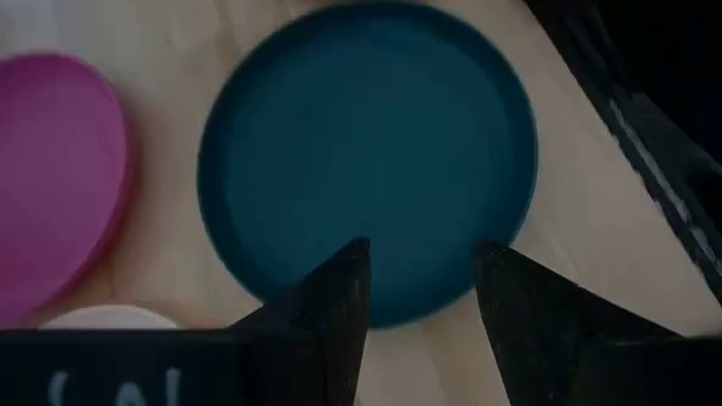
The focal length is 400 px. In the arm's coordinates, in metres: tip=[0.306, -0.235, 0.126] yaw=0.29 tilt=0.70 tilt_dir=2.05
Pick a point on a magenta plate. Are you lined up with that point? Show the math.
Magenta plate: pixel (65, 165)
Spot straight below the gripper: (445, 291)
Gap right in the image: about -0.272 m
Gap up in the image: about 0.093 m
Image right, in the arm's axes = (cos(yaw), sin(yaw)) = (cos(0.29), sin(0.29)) = (0.958, 0.286)
Image up, in the arm's axes = (-sin(yaw), cos(yaw)) = (-0.286, 0.958)
Move = gap right * image right + gap up * image up = -0.272 * (0.958, 0.286) + 0.093 * (-0.286, 0.958) = (-0.287, 0.011) m
Goal = tip + move = (0.306, -0.235) + (-0.287, 0.011) = (0.019, -0.224) m
Length of the move = sqrt((-0.287)^2 + 0.011^2) = 0.287 m
Lined up (within 0.02 m)? 0.287 >= 0.02, so no
